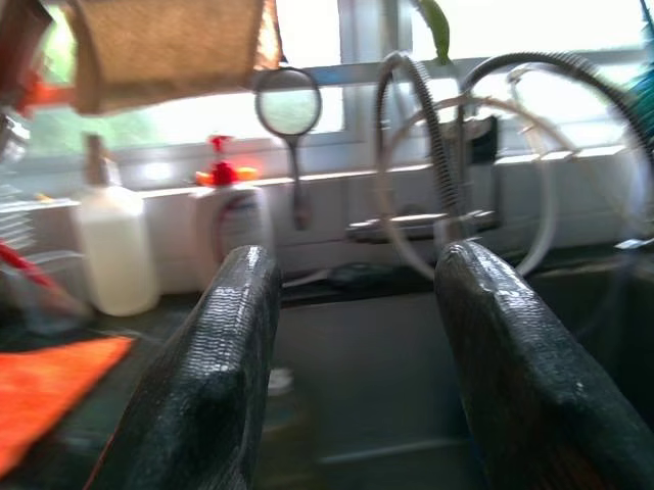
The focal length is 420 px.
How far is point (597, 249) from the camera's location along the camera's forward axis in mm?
529

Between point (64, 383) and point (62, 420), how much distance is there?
41mm

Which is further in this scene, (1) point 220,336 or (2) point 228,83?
(2) point 228,83

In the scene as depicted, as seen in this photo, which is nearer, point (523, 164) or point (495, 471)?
point (495, 471)

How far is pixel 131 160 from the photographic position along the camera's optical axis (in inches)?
21.80

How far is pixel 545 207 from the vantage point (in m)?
0.52

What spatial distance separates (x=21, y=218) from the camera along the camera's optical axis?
47.6 centimetres

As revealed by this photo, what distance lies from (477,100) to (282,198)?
0.825ft

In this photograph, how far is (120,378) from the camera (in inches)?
13.24

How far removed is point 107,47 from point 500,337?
511 mm

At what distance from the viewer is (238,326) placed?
2.62 inches

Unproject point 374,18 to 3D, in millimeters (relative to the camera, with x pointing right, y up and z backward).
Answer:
(57, 290, -522)

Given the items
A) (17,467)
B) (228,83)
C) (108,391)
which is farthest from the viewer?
(228,83)

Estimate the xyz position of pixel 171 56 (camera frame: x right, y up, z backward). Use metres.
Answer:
(-0.178, 0.209, -0.452)

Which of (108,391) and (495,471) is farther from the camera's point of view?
(108,391)

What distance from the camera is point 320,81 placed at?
1.595 feet

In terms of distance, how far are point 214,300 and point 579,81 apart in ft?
1.34

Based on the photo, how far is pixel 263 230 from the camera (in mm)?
469

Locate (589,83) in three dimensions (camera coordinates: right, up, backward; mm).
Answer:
(228, 141, -354)

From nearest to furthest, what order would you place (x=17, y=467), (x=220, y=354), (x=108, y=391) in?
1. (x=220, y=354)
2. (x=17, y=467)
3. (x=108, y=391)

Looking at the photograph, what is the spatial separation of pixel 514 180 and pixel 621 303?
19.8 centimetres

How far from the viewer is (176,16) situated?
0.45m

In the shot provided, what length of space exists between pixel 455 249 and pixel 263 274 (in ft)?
0.15
